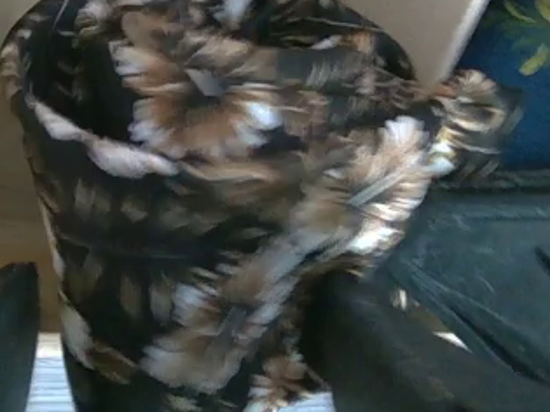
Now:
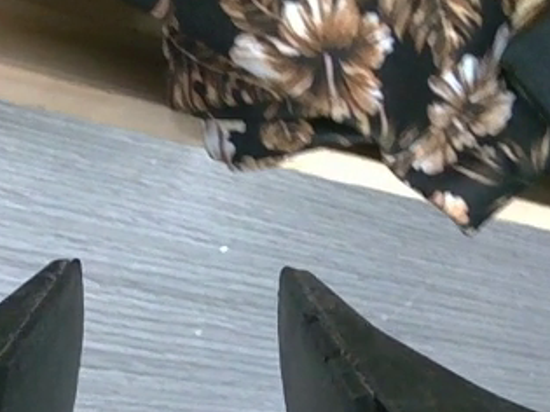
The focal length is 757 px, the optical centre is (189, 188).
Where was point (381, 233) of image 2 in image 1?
hidden
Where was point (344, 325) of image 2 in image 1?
on the gripper
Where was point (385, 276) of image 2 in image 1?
hidden
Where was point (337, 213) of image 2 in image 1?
hidden
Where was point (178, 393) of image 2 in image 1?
out of view
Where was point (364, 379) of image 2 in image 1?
on the gripper
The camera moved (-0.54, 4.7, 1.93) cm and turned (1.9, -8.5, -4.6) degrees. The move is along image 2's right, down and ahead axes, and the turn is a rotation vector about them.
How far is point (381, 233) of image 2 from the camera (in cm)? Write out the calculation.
In image 1: hidden, so can't triangulate
Depth ≈ 23.0 cm
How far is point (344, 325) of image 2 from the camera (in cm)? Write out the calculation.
In image 1: it moves with the camera, so can't triangulate
Depth ≈ 10.6 cm
